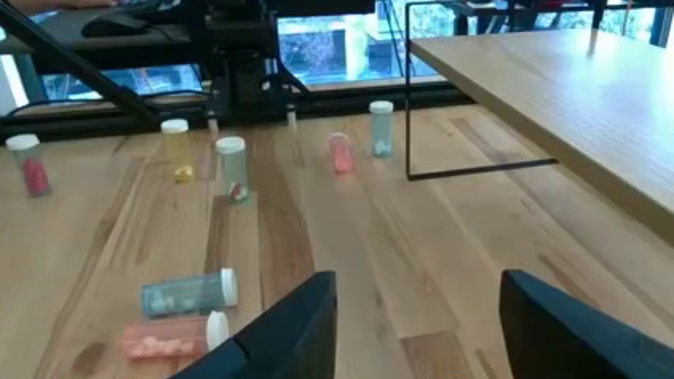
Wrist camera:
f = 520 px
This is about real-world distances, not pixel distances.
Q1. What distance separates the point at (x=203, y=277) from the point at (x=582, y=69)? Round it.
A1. roughly 32cm

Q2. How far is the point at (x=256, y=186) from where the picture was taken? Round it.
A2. roughly 56cm

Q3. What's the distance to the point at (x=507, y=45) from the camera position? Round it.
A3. roughly 45cm

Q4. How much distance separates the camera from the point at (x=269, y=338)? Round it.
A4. roughly 7cm

